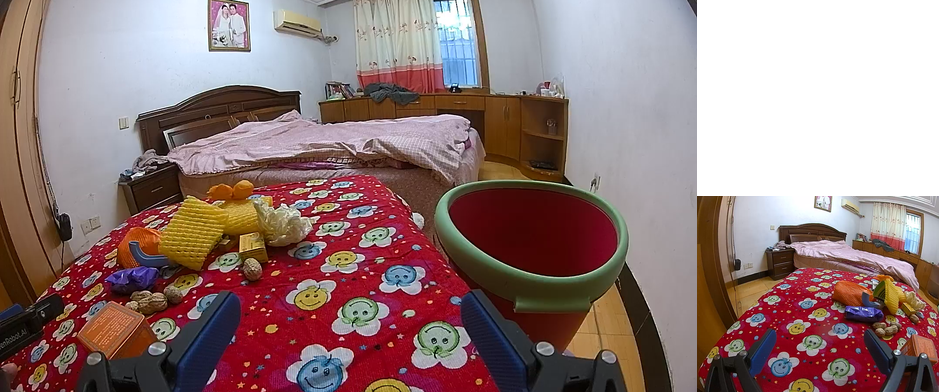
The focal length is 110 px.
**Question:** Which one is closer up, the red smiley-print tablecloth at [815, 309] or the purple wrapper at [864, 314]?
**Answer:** The purple wrapper

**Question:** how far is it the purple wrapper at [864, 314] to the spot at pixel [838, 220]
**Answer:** 333 centimetres

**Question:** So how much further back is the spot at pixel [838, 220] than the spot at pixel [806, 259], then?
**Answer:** 103 centimetres

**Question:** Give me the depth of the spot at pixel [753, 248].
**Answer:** 160 centimetres

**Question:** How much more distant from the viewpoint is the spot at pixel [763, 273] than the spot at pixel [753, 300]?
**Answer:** 68 centimetres

